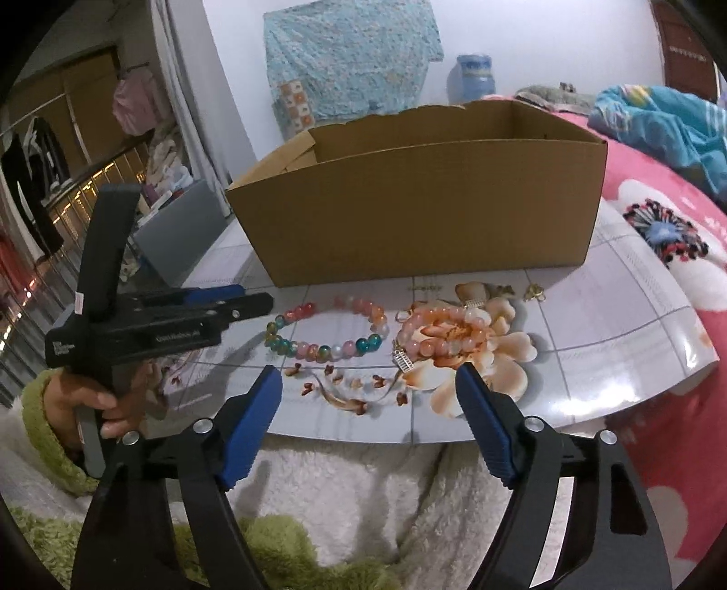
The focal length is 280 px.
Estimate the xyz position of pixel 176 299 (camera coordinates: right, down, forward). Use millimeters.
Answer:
(-167, 1, 195)

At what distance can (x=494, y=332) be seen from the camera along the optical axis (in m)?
0.184

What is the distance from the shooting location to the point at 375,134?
0.339 meters

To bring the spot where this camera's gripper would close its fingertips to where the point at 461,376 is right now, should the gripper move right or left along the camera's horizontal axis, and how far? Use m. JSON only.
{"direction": "right", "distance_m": 0.034}

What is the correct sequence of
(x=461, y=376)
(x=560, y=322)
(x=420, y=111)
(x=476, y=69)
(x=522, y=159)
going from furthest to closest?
(x=476, y=69) > (x=420, y=111) > (x=560, y=322) > (x=522, y=159) > (x=461, y=376)

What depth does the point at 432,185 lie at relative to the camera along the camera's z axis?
173mm

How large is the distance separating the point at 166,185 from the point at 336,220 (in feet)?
5.818

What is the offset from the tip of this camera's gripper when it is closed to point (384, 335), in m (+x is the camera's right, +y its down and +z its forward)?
(0.008, -0.009, 0.076)

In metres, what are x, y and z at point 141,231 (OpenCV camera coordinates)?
(-1.233, -0.355, 1.076)

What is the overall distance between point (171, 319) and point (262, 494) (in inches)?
5.46

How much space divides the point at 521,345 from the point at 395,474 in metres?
0.126

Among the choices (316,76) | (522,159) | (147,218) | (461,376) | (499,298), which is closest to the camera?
(461,376)

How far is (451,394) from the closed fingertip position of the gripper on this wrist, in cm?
6.1

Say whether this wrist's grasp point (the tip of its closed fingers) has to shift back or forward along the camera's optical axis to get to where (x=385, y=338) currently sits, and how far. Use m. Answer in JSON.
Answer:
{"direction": "forward", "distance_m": 0.074}

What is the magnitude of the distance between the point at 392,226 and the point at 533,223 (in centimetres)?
10.9

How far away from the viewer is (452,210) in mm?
186

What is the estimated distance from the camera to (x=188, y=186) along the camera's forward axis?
1.304 metres

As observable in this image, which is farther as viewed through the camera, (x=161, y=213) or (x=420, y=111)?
(x=161, y=213)

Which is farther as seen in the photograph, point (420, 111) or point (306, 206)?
point (420, 111)

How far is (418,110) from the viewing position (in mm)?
306

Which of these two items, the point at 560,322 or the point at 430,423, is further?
the point at 560,322

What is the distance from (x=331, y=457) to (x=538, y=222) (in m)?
0.228

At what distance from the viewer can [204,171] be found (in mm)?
1501

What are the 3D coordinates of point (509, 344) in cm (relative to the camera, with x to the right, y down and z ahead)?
(9.4, 3.2, 17.4)

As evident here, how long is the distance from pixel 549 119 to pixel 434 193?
169 mm

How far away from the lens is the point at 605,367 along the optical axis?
135 mm

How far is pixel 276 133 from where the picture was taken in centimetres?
182.9
